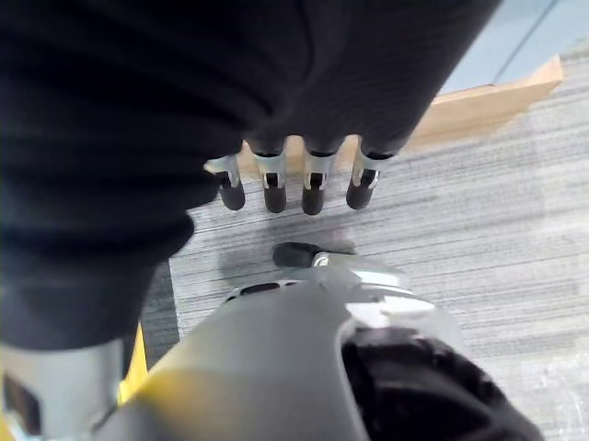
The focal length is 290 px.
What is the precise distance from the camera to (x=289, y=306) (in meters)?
0.108

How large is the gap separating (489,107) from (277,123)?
1.561 ft

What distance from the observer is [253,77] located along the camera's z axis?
6.5 cm

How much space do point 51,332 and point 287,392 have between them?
0.204ft

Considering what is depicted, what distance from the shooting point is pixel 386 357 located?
84 millimetres

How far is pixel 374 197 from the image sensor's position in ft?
1.970

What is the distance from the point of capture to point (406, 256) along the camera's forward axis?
0.585m

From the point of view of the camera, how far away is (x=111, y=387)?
0.342 ft

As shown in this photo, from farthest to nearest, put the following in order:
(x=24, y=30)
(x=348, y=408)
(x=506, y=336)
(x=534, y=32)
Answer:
1. (x=506, y=336)
2. (x=534, y=32)
3. (x=348, y=408)
4. (x=24, y=30)

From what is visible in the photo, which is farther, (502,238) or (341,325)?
(502,238)

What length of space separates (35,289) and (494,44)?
38.4cm

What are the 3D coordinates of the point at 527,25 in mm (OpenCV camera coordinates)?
(213, -181, 246)

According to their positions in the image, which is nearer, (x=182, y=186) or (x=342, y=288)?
(x=182, y=186)

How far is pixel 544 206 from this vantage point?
1.719 feet

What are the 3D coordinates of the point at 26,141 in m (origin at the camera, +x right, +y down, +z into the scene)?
(-0.043, -0.016, 0.049)

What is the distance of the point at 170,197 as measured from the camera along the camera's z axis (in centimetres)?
6.7

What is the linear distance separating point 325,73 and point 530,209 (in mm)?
635

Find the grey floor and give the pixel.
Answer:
[515,184]
